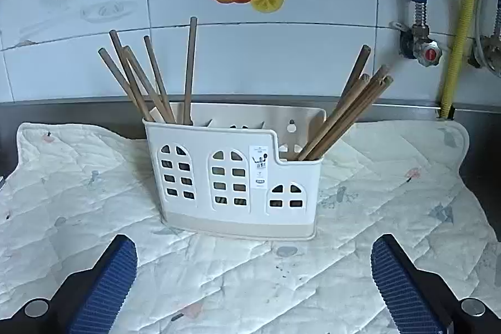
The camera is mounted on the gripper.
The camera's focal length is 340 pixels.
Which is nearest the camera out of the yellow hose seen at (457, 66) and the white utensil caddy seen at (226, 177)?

That's the white utensil caddy.

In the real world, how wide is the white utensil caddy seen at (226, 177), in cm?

It measures about 19 cm.

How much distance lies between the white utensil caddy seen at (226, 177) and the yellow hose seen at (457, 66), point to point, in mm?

approx 372 mm

